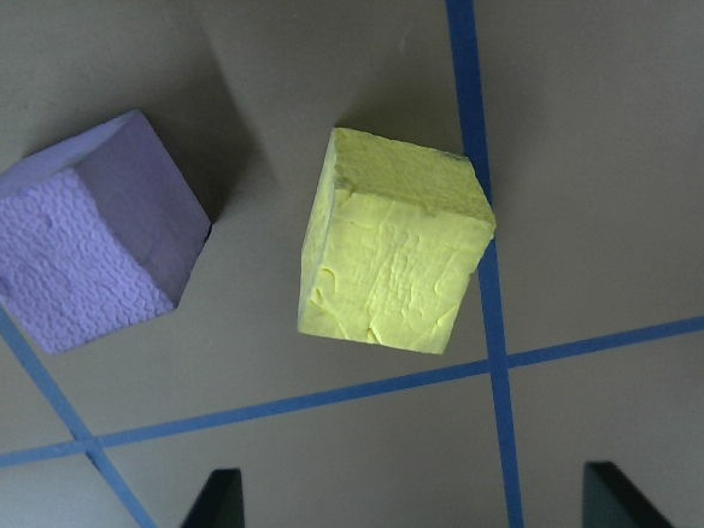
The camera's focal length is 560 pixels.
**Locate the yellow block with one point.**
394,240

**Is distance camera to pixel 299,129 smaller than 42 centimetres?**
yes

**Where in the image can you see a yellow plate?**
not in frame

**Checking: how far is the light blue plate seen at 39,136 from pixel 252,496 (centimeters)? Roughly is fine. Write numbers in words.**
light blue plate not visible

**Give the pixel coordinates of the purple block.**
87,234

